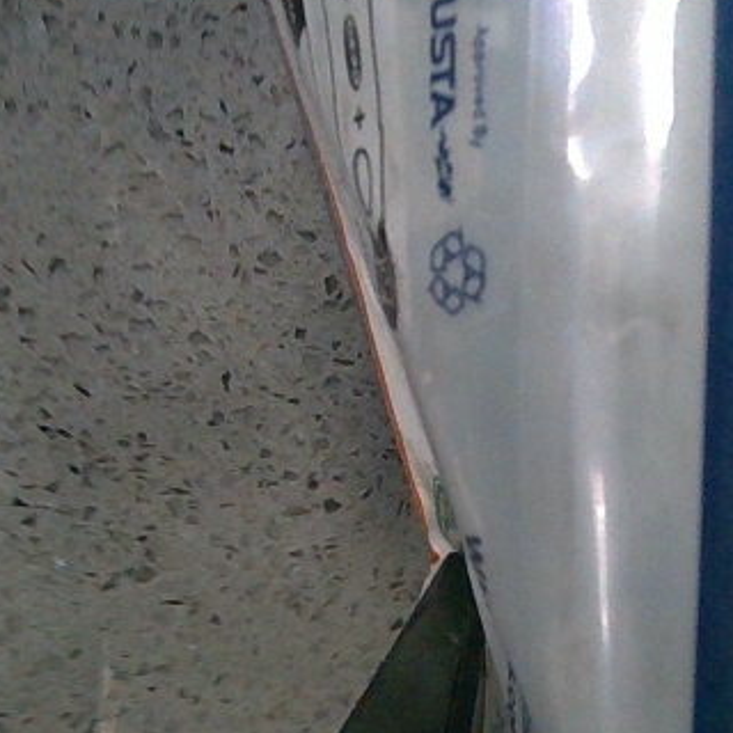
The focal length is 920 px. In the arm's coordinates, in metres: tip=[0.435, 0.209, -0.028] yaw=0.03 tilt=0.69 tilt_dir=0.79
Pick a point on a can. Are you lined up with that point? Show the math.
Can: at (642, 395)
Where the gripper would land if it went straight down: (333, 498)
Offset right in the picture ≈ -0.019 m (as if seen from straight overhead; perspective puts the point's pixel right of the landing spot)
Offset up in the picture ≈ 0.025 m
Picture right, in the arm's axes = (cos(yaw), sin(yaw)) = (cos(0.03), sin(0.03)) = (1.000, 0.030)
Picture up, in the arm's axes = (-sin(yaw), cos(yaw)) = (-0.030, 1.000)
Move = offset right × picture right + offset up × picture up = -0.019 × (1.000, 0.030) + 0.025 × (-0.030, 1.000) = (-0.020, 0.024) m
Goal = tip + move = (0.435, 0.209) + (-0.020, 0.024) = (0.415, 0.233) m
Distance to move = √((-0.020)² + 0.024²) = 0.031 m
Lined up (within 0.02 m)? 0.031 ≥ 0.02, so no
